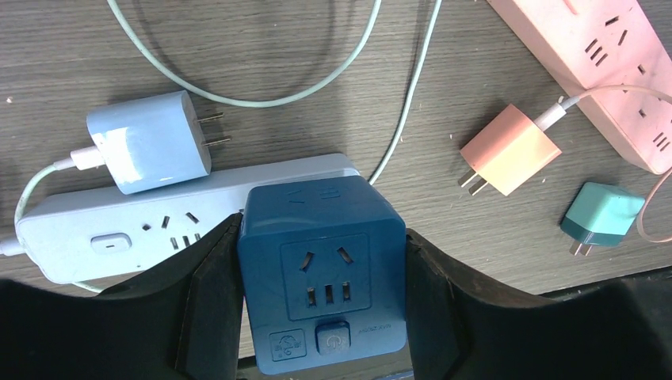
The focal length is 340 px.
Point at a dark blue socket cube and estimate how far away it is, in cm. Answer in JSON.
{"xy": [322, 241], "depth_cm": 11.5}
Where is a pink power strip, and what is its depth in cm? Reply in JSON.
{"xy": [591, 39], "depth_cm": 18.3}
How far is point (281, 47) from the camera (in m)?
0.177
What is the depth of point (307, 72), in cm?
18.5
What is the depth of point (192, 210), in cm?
17.8
